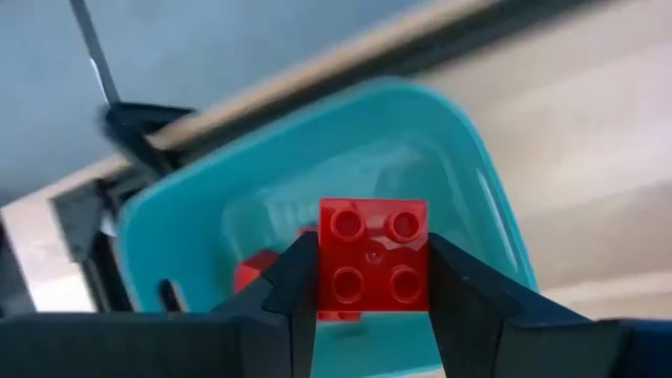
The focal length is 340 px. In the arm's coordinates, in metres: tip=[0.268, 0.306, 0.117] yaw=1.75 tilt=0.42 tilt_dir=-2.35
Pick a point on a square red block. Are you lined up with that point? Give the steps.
Square red block: at (374, 260)
Going straight down, the gripper lands at: (370, 251)
Gap right in the image ≈ 0.004 m
Gap up in the image ≈ 0.000 m
Image right, in the arm's axes = (cos(yaw), sin(yaw)) = (cos(1.75), sin(1.75)) = (-0.178, 0.984)
Image up, in the arm's axes = (-sin(yaw), cos(yaw)) = (-0.984, -0.178)
Move = gap right · image right + gap up · image up = 0.004 · (-0.178, 0.984) + 0.000 · (-0.984, -0.178) = (-0.001, 0.004) m
New position = tip + move = (0.268, 0.306) + (-0.001, 0.004) = (0.267, 0.310) m
Length of the move = √((-0.001)² + 0.004²) = 0.004 m
Lined up (within 0.02 m)? 0.004 < 0.02, so yes
